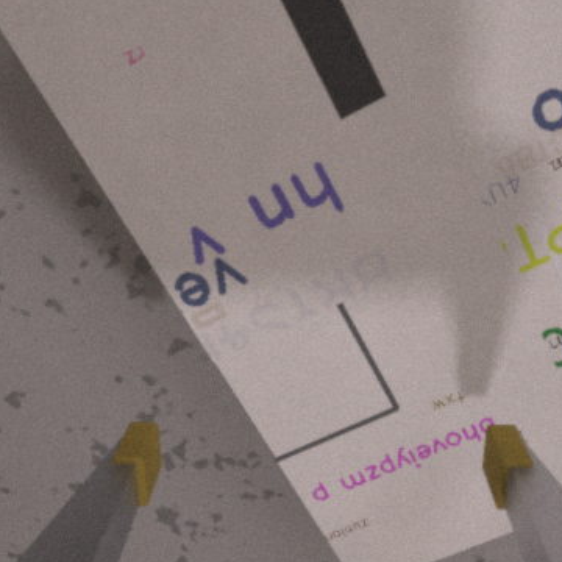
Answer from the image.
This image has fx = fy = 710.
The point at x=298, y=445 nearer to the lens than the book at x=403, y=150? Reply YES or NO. NO.
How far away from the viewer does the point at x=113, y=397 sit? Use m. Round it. About 0.21 m.
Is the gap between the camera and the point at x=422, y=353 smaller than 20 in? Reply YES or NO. YES.
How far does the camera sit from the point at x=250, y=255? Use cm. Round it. About 16 cm.
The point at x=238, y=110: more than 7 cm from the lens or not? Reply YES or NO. YES.
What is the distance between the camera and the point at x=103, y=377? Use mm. About 205 mm.
